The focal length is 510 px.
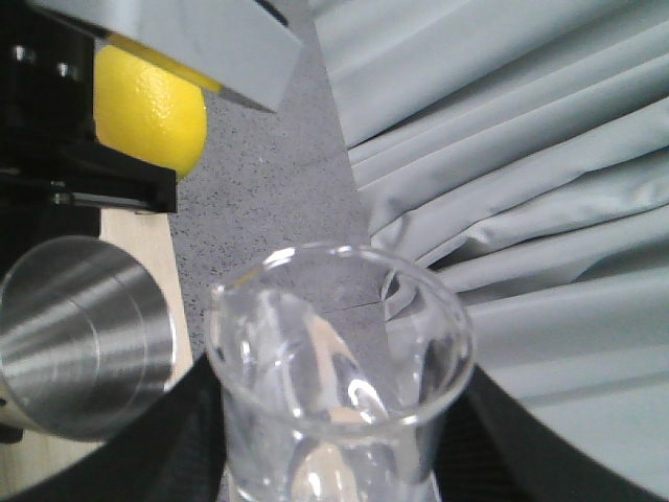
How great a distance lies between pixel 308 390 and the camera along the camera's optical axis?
124mm

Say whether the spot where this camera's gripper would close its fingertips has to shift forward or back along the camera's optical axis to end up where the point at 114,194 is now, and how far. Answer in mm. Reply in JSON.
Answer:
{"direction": "forward", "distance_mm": 56}

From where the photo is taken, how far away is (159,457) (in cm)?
7.1

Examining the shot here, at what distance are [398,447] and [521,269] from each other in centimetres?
49.4

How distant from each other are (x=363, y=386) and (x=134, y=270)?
67 mm

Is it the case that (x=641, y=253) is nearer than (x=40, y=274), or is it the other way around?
(x=40, y=274)

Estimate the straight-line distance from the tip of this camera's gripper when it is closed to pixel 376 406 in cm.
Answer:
1.8

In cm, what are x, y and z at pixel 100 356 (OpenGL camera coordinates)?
(-6.2, -3.0, -13.4)

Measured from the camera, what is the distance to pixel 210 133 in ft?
1.432

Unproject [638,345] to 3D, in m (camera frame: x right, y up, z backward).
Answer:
(0.306, -0.107, -0.527)

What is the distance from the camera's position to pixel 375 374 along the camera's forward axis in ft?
0.411

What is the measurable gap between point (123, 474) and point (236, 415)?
2.2 centimetres

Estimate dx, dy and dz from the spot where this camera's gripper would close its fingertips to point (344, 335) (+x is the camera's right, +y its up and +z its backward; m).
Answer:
(0.001, 0.009, -0.005)

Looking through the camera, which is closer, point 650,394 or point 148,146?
point 148,146

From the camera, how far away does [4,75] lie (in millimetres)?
128

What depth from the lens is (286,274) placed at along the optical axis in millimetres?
113

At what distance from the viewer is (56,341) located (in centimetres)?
13.0

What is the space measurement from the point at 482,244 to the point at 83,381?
480mm

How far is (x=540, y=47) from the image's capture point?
22.66 inches

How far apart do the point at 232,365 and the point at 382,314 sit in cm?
3.6

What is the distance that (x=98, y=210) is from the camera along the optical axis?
0.164m

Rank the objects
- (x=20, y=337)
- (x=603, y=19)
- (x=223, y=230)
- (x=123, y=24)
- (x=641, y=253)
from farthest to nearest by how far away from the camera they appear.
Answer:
(x=603, y=19) → (x=641, y=253) → (x=223, y=230) → (x=20, y=337) → (x=123, y=24)

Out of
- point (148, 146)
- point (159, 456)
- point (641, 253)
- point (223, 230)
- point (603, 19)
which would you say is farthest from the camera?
point (603, 19)

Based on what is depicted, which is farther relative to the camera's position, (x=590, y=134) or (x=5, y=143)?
(x=590, y=134)

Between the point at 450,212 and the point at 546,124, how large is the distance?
0.442 feet

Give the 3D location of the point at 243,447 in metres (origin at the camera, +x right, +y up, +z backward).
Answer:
(-0.017, -0.036, -0.090)

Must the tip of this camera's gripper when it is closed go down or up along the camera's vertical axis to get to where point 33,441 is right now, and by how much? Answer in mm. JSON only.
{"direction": "down", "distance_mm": 59}
